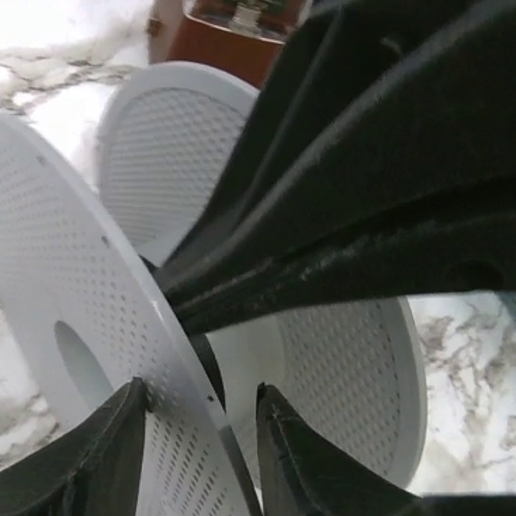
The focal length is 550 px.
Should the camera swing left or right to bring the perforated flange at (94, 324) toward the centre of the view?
left

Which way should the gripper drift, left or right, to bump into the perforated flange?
left

